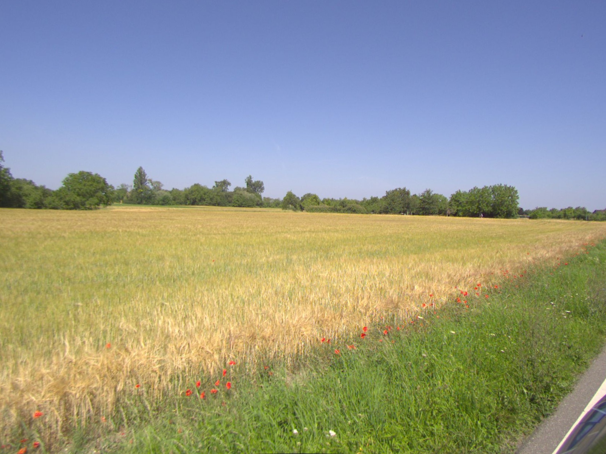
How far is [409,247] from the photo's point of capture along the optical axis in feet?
58.4

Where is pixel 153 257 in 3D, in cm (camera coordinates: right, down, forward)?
(-477, 93, 1205)

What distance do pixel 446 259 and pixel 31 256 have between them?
42.7ft

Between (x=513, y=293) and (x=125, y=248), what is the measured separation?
1201 centimetres

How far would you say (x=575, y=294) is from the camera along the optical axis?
22.1 feet

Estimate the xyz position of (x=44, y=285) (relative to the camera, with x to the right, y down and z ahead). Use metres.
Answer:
(-5.31, 1.16, 7.72)

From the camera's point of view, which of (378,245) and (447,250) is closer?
(447,250)

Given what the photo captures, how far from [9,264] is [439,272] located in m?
11.0

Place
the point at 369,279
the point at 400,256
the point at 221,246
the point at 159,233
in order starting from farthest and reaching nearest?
the point at 159,233 → the point at 221,246 → the point at 400,256 → the point at 369,279

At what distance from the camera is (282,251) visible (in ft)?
48.1

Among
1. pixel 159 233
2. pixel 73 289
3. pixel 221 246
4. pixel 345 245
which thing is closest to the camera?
pixel 73 289

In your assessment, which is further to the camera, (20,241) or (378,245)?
(378,245)

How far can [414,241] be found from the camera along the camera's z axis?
20711 mm

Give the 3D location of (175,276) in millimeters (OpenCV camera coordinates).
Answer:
(-3071, 1147, 9034)

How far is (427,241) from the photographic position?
71.8 ft

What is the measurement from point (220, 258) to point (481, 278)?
8.03 metres

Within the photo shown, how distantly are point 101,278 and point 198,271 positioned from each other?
227 cm

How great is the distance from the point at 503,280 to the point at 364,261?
4.58 meters

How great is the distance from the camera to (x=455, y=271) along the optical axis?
9.34m

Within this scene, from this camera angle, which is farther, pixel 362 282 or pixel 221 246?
pixel 221 246

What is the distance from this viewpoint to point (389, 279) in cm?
973

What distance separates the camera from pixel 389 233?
2589cm

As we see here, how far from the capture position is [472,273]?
28.5 ft
